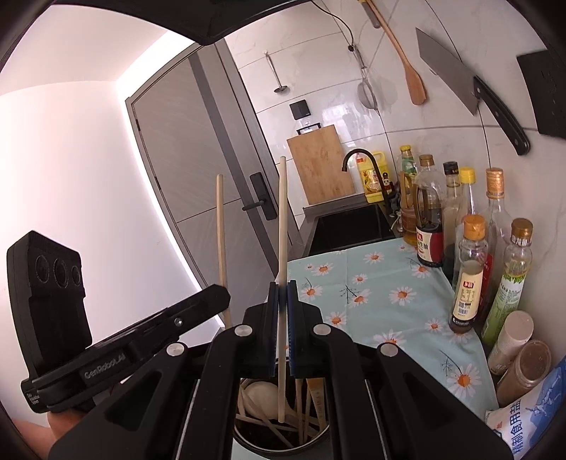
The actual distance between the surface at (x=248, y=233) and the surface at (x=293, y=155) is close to 564 millimeters.
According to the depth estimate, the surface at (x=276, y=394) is 166 millimeters from the camera.
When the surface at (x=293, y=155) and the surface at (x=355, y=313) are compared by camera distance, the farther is the surface at (x=293, y=155).
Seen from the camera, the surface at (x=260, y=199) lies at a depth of 1215 millimeters.
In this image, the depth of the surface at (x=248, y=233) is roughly 1349 millimeters.
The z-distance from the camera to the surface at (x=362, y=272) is 529 millimeters.
